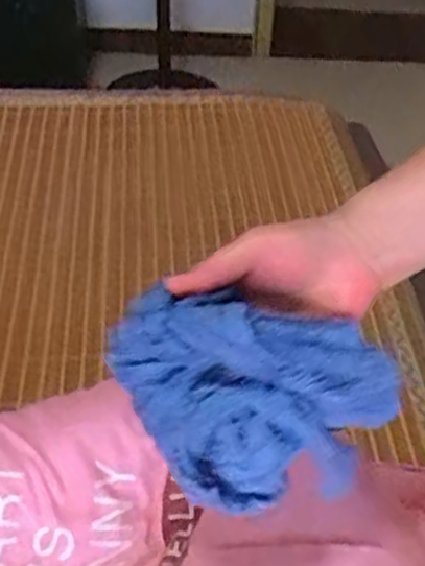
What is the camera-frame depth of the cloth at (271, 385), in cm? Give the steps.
Opposite edges: (111, 372), (400, 374)
Actual span across the line of sight ≈ 17.4 cm
Apparent span = √((400 − 111)² + (374 − 372)²) = 289 px
Focal length ≈ 750 px
Depth = focal length × actual span ÷ apparent span = 750 × 17.4 ÷ 289 = 45.2 cm
